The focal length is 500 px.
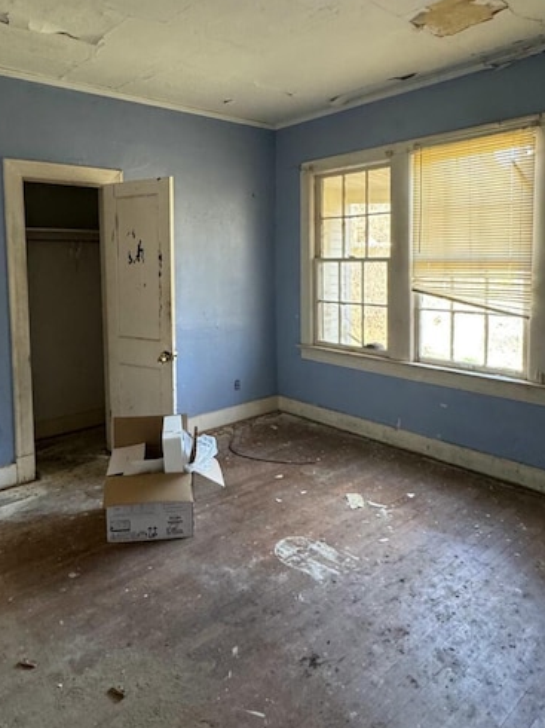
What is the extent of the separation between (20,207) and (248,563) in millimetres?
2578

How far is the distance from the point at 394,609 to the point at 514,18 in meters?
3.01

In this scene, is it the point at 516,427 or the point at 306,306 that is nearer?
the point at 516,427

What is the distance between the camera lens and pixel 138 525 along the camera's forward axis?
2822mm

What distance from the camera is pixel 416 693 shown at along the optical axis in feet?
6.63

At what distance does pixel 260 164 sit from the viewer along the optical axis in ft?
15.0

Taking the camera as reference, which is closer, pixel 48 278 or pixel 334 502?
pixel 334 502

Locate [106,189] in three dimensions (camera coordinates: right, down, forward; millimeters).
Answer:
(-1241, -1304, 3464)

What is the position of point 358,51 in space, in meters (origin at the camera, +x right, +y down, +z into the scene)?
(0.53, -1.96, 2.95)

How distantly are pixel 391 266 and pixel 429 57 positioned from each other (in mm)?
1493

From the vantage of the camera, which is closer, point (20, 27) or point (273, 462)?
point (20, 27)

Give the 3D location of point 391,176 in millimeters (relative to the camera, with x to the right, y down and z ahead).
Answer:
(900, -1484, 3852)

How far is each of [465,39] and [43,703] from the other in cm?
377

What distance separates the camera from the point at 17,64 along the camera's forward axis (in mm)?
2822

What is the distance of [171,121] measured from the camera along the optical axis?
12.6ft

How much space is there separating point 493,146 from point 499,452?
2039 millimetres

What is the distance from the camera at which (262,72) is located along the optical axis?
3.20 metres

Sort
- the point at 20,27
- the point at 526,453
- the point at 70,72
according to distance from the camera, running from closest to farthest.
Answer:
the point at 20,27
the point at 70,72
the point at 526,453

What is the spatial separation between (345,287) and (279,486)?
1.83 m

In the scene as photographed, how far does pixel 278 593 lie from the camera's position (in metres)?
2.49

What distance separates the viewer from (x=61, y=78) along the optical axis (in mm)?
3081

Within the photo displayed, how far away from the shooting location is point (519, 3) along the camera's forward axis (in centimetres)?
246

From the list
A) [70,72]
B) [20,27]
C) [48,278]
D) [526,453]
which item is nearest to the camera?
[20,27]
